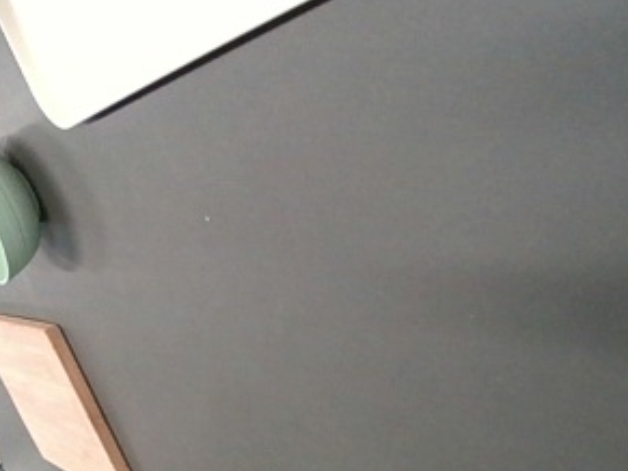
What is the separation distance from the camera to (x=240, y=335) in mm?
569

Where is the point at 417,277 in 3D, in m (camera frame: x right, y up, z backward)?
(0.049, -0.021, -0.404)

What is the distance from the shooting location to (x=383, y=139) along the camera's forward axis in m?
0.383

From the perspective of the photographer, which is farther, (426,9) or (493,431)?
(493,431)

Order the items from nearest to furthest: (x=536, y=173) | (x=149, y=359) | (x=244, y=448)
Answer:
(x=536, y=173) < (x=244, y=448) < (x=149, y=359)

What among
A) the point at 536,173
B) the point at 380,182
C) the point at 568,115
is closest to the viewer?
the point at 568,115

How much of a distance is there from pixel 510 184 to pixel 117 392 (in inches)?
23.23

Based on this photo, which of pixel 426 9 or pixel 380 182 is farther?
pixel 380 182

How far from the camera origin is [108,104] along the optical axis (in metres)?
0.553

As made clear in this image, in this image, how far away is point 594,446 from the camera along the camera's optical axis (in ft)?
1.188

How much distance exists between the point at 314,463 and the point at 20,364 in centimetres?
58.6

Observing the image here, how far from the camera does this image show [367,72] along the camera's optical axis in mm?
372

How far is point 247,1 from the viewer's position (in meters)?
0.408

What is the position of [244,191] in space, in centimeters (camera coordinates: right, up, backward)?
(-4.0, 2.5, -48.7)

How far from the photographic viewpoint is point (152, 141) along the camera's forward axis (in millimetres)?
545

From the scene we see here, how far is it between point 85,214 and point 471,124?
0.427 meters

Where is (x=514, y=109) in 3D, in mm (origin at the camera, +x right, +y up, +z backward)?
(74, 46, -323)

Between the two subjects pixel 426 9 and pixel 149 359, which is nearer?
pixel 426 9

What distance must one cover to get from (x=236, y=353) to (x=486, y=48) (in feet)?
1.067

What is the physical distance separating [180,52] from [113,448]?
1.885ft

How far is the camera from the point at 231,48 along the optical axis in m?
0.438

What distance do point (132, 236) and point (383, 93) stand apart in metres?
0.317

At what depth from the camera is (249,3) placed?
407 mm
